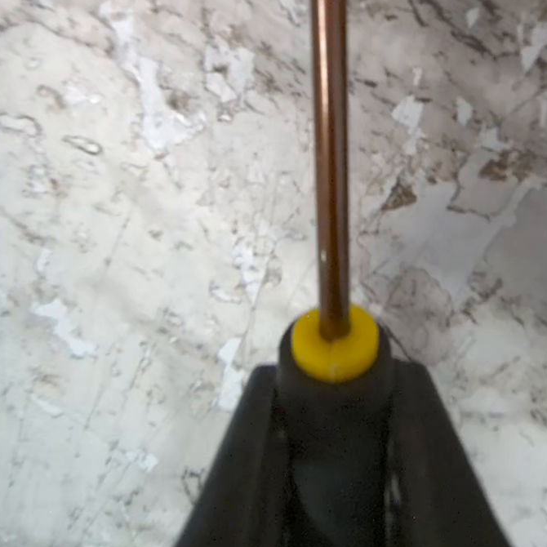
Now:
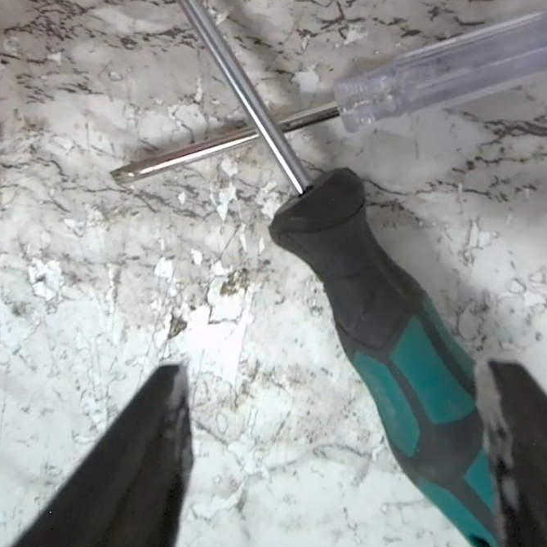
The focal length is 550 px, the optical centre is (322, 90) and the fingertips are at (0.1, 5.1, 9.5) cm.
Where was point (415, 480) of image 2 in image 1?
out of view
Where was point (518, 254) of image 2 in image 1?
out of view
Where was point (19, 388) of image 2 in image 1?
[153, 204]
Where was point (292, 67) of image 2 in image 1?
out of view
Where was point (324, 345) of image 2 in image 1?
out of view
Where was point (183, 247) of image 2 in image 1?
[447, 91]
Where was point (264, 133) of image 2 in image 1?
out of view
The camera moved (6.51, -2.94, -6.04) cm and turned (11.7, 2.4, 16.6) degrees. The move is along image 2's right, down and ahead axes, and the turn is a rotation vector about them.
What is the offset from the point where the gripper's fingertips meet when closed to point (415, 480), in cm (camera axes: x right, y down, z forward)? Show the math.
In image 1: out of view, so can't triangulate
Depth by eye ≈ 14.1 cm
Right of the camera ≈ 2.4 cm
Down from the camera ≈ 9.3 cm
Offset = (right, down, depth) - fingertips = (2.4, 9.3, 14.1) - (0.1, 5.1, 9.5) = (2.3, 4.2, 4.6) cm
If I closed now, would that point be between the fingertips? no
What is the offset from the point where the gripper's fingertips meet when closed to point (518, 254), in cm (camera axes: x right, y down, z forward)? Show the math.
In image 1: out of view, so can't triangulate
Depth by eye ≈ 16.3 cm
Right of the camera ≈ 5.8 cm
Down from the camera ≈ 4.5 cm
Offset = (right, down, depth) - fingertips = (5.8, 4.5, 16.3) - (0.1, 5.1, 9.5) = (5.7, -0.6, 6.8) cm
If I closed now, would that point be between the fingertips? no
